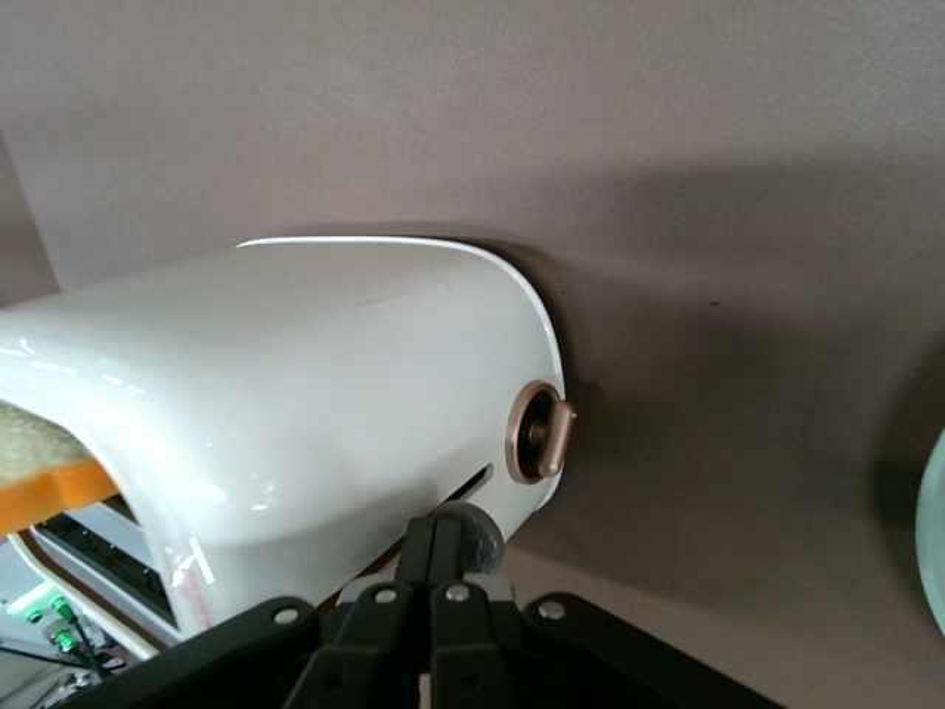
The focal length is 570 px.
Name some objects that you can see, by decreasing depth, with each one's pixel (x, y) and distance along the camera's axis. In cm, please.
orange sponge: [45, 471]; 16.1 cm
white toaster: [272, 417]; 13.7 cm

